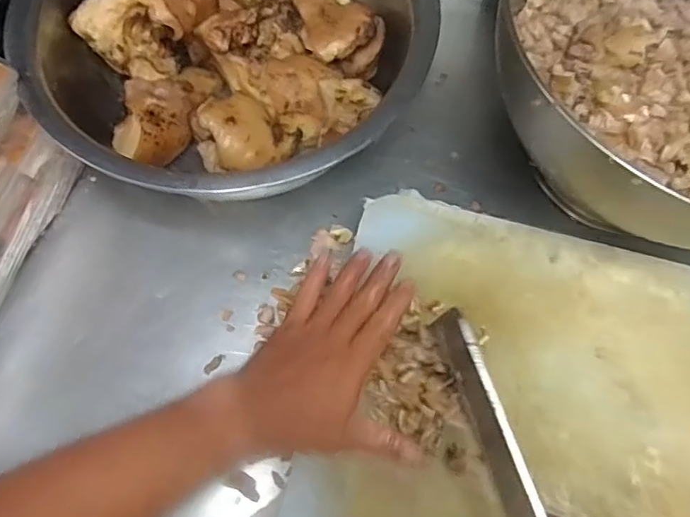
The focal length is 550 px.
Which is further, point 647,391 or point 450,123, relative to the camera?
point 450,123

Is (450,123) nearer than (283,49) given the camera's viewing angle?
No

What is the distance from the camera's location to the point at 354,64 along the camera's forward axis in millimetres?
570

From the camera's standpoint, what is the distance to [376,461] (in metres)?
0.426

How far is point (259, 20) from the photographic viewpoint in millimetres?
560

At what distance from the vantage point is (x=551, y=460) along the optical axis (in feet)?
1.500

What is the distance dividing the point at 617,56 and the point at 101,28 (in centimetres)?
47.8

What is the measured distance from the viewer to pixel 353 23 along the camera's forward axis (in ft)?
1.760

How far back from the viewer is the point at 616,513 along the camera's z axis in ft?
1.455

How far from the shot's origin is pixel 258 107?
1.849ft

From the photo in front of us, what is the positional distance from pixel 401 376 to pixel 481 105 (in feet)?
1.162

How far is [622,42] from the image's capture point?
484mm

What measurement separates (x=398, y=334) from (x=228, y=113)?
272mm

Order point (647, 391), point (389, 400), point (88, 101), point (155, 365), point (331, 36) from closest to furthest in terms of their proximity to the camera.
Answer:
point (389, 400), point (647, 391), point (331, 36), point (88, 101), point (155, 365)

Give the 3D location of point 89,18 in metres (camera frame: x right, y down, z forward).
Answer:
(-0.253, -0.238, 0.528)

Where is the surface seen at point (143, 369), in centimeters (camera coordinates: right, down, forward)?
(-26.2, 14.2, 70.0)

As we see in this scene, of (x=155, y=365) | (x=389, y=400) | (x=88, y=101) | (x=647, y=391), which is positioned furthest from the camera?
(x=155, y=365)

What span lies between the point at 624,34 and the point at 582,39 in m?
0.032

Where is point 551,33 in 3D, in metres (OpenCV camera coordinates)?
(0.188, -0.208, 0.522)

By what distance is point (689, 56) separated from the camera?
1.636ft

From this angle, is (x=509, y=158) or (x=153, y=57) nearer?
(x=153, y=57)

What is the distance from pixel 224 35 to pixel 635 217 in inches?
16.03

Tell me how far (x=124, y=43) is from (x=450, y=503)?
20.47 inches
